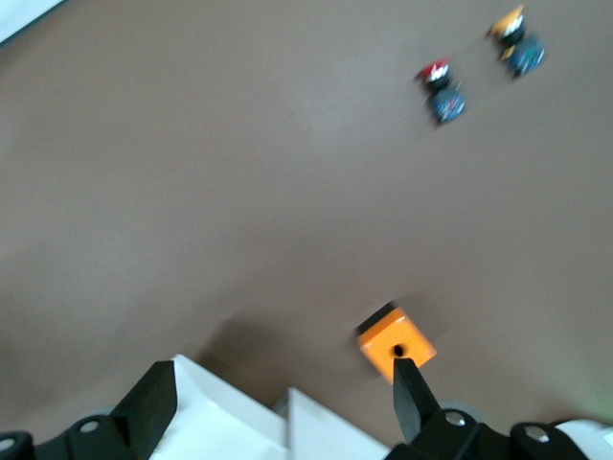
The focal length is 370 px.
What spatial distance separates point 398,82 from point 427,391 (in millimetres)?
484

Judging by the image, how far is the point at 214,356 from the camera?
578 mm

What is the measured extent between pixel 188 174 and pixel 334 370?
14.75 inches

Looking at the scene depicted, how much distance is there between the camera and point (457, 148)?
1.760 feet

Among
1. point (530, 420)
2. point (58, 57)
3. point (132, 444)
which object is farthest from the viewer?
point (530, 420)

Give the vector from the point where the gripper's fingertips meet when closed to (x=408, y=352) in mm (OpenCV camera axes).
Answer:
(151, 110, 355)

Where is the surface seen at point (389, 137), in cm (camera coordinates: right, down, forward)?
(11.6, -13.5, 53.1)

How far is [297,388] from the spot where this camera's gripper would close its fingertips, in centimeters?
46.7

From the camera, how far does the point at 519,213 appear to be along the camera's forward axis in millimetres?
555

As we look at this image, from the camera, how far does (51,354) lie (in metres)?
0.569

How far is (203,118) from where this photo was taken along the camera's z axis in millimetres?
520

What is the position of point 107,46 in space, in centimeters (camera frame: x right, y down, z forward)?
(-27.4, -25.2, 50.0)

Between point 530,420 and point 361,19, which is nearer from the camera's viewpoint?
point 361,19

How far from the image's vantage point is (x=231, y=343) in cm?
57.5

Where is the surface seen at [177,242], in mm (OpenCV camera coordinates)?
(-194, 17, 548)

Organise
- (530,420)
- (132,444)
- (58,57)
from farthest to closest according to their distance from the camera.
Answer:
1. (530,420)
2. (58,57)
3. (132,444)

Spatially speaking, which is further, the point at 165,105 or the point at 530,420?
the point at 530,420

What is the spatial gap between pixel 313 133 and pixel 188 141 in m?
0.178

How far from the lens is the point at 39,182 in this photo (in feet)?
1.729

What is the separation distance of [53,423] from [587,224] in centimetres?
89.5

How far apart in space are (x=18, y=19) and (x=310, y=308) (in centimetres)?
56.1

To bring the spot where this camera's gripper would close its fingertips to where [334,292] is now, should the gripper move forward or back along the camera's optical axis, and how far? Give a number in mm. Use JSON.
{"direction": "forward", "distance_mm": 403}

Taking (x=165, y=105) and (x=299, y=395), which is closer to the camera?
(x=165, y=105)

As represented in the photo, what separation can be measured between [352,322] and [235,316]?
182 millimetres

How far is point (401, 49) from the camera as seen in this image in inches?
20.14

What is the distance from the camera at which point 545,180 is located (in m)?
0.548

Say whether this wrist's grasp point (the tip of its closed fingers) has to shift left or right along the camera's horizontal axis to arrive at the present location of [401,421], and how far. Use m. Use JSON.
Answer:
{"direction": "right", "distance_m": 0.045}
